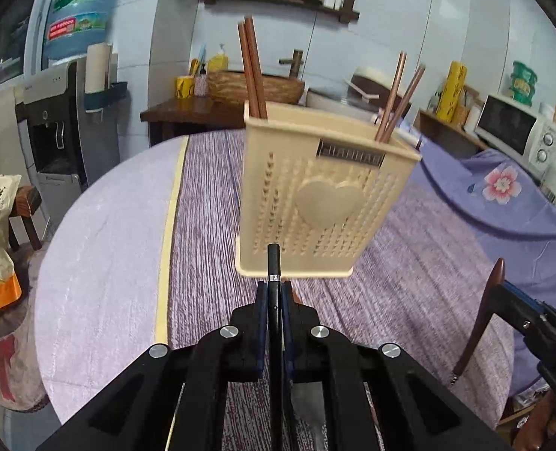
Q: Which is further off, pixel 127,93 or the black chopstick at pixel 274,265?
A: pixel 127,93
Q: Of the cream holder at pixel 324,197 and pixel 200,56, which has the smaller depth?
A: cream holder at pixel 324,197
Q: farther from camera: pixel 300,306 or pixel 317,96?
A: pixel 317,96
